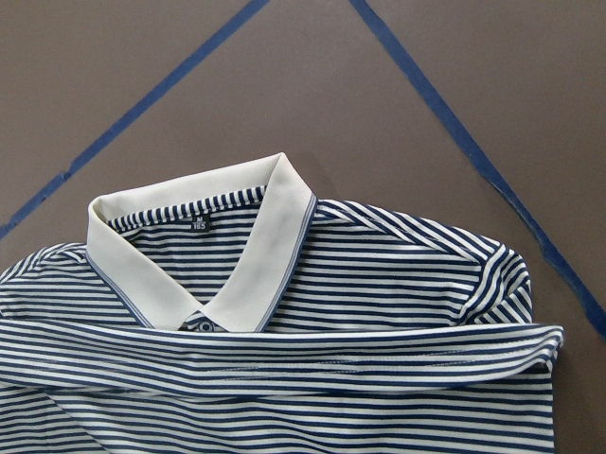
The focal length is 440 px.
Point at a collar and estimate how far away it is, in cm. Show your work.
Position in the image: (242, 306)
Edge pixels: (189, 176), (226, 329)
Size in the image = √((226 - 189)² + (329 - 176)²) = 157 px
Actual size ≈ 11.6 cm
Distance from the camera = focal length × actual size / size in the image = 440 × 11.6 / 157 = 32.5 cm
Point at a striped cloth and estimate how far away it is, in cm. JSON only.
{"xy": [401, 344], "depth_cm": 27.4}
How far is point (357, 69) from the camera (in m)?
0.301
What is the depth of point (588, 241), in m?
0.261
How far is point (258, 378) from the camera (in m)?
0.301
